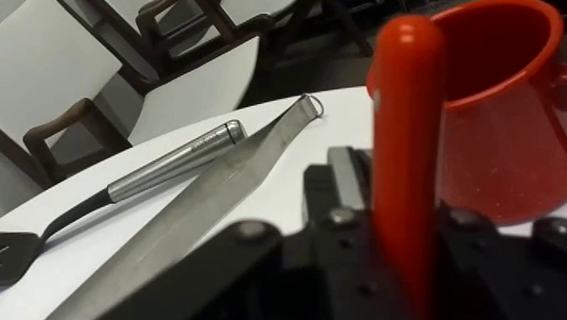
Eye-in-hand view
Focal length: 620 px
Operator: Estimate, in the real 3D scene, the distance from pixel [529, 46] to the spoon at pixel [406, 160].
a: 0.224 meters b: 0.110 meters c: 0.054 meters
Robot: a
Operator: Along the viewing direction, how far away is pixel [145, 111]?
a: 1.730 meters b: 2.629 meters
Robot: a
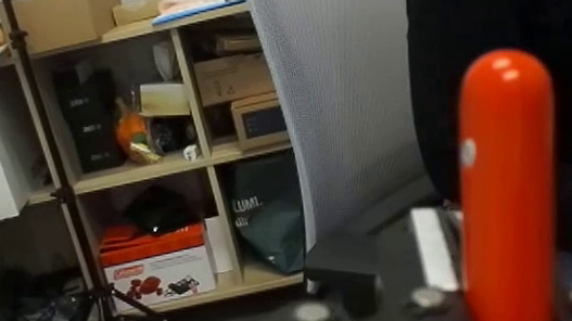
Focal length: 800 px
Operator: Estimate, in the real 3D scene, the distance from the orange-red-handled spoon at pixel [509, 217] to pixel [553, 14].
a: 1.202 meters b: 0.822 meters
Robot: b
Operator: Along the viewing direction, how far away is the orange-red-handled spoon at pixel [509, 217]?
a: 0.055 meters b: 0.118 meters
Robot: b
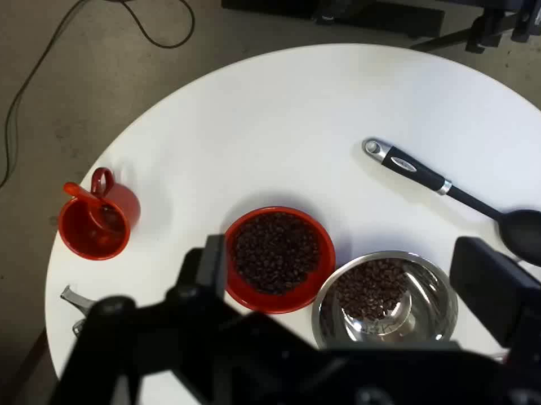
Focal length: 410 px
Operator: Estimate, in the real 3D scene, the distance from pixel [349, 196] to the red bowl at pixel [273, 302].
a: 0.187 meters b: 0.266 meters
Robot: a
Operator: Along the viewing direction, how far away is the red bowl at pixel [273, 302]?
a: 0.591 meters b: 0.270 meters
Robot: a
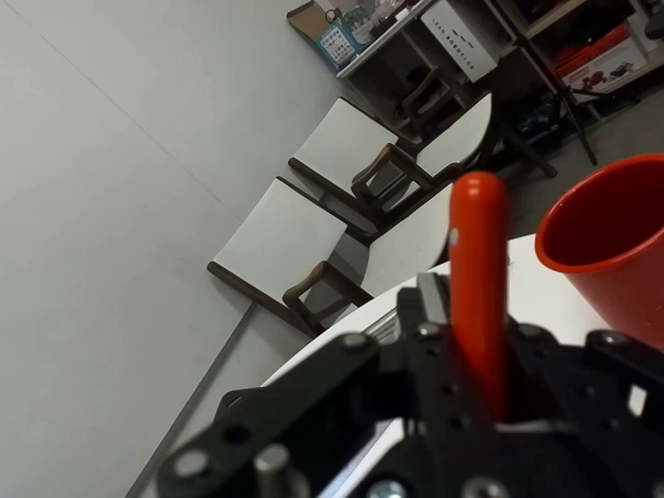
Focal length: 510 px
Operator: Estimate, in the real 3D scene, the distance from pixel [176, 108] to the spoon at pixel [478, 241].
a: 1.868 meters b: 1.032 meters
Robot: a
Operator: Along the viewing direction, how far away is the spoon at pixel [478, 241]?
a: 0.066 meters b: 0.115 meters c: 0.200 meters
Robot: b
